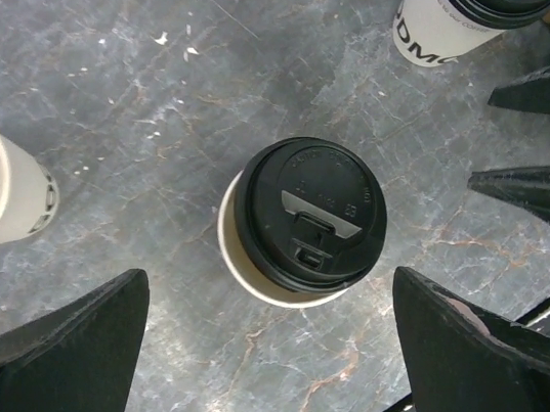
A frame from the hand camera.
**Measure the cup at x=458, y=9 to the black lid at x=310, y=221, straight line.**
Approximately 16.5 centimetres.

